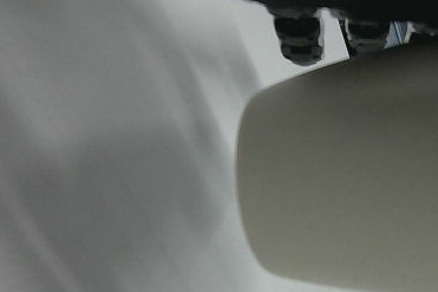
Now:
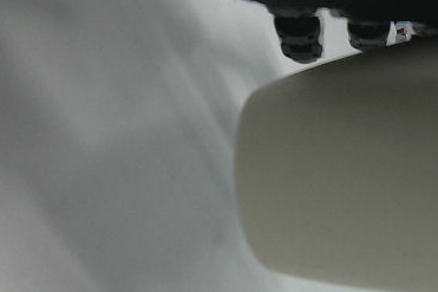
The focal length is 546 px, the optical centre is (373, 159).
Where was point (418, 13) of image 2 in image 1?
on the gripper
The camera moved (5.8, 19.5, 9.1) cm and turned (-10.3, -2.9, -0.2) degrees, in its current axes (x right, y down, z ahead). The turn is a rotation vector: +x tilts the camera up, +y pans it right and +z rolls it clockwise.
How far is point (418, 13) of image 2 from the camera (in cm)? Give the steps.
In image 1: it moves with the camera, so can't triangulate
Estimated depth ≈ 10.1 cm
